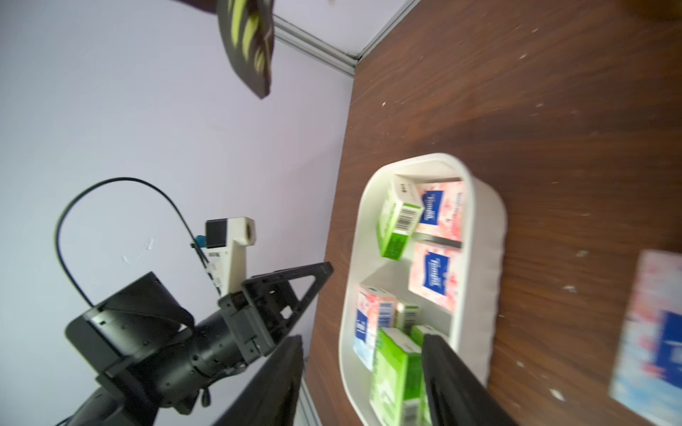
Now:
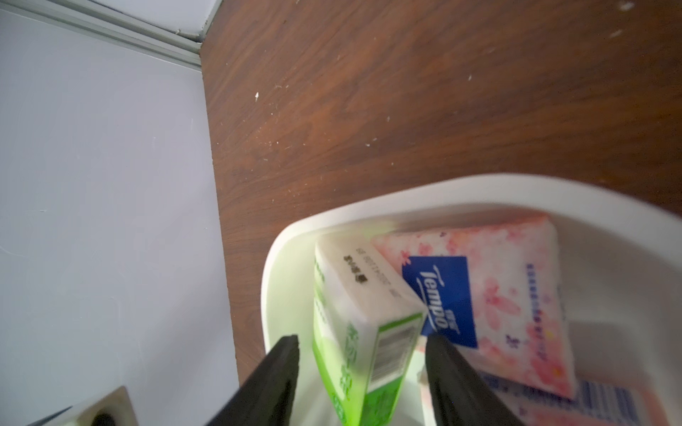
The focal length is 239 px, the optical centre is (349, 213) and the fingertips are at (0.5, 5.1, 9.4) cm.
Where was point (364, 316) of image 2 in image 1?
[400, 200]
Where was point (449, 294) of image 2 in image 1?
[435, 204]
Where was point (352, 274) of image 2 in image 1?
[401, 189]
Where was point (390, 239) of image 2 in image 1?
[422, 184]
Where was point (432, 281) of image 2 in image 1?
[431, 200]
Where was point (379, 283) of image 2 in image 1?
[410, 194]
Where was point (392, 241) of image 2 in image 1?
[422, 184]
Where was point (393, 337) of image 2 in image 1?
[408, 211]
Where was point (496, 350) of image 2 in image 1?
[442, 224]
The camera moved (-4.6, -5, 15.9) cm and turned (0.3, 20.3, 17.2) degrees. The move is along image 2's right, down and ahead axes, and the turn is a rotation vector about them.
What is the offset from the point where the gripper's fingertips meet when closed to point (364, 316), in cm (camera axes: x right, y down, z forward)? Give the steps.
Same point in image 1: (400, 200)
Lens distortion: small, but non-square pixels can throw off triangulation
Depth ≈ 8.7 cm
Right of the camera ≈ 0.5 cm
Down from the camera ≈ 3.5 cm
Offset = (right, down, depth) − fingertips = (0.5, 3.5, 8.7) − (0.5, 5.1, 9.4) = (0.0, -1.6, -0.7) cm
Would the fingertips close on that exact spot? maybe
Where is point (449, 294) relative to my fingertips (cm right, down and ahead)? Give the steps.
Same point in image 1: (435, 204)
Lens distortion: small
Corrected for the turn = (435, 204) rotated by (-0.3, -20.3, -17.2) degrees = (342, 194)
Parallax in x = 342 − 449 = -107 px
Pixels from centre = 342 − 349 = -7 px
Depth = (focal length × move right − pixels from centre × move ahead) ÷ parallax = (239 × (-4.6) − (-7) × 15.9) ÷ (-107) = (-1099.4 − (-111.3)) ÷ (-107) = -988.1 ÷ (-107) = 9.2 cm
Right of the camera ≈ 3.8 cm
Down from the camera ≈ 2.9 cm
Offset = (right, down, depth) − fingertips = (3.8, 2.9, 9.2) − (0.5, 5.1, 9.4) = (3.3, -2.2, -0.2) cm
Would the fingertips close on that exact spot? no
